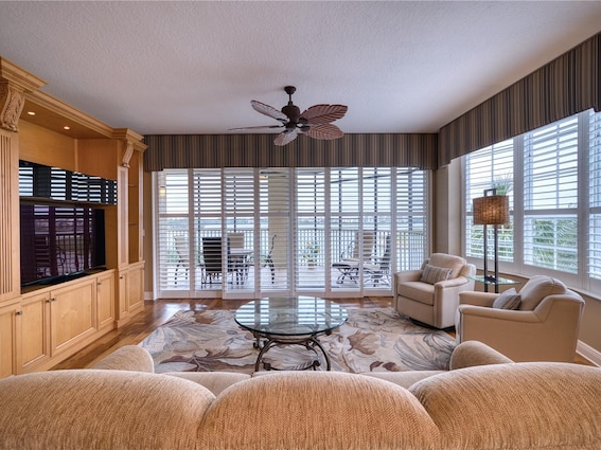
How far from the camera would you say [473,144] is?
381 centimetres

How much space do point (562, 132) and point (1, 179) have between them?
5.14 m

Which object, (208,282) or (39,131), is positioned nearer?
(39,131)

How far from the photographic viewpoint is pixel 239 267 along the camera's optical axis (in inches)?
187

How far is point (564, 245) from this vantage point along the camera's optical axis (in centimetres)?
305

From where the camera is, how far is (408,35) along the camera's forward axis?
2.21 metres

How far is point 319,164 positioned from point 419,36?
8.49 ft

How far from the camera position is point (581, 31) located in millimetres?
2253

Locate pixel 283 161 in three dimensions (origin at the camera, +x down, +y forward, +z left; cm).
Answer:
(-105, 467, 29)

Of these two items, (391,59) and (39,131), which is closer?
(391,59)

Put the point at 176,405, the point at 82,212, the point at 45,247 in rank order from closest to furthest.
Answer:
the point at 176,405
the point at 45,247
the point at 82,212

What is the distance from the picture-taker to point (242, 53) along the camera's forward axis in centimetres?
236

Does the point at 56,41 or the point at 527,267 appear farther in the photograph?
the point at 527,267

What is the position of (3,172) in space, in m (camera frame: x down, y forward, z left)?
(-0.41, 2.10, 2.30)

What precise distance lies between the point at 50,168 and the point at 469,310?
156 inches

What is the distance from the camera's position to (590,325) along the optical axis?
2652mm

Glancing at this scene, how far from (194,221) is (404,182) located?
364 centimetres

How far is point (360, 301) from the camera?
464cm

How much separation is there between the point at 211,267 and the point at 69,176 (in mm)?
2414

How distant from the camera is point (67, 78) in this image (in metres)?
2.69

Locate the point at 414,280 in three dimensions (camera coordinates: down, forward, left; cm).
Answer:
(76, 394, -157)

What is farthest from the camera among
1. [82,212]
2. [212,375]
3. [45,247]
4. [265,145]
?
[265,145]

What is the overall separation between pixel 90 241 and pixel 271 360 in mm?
2544
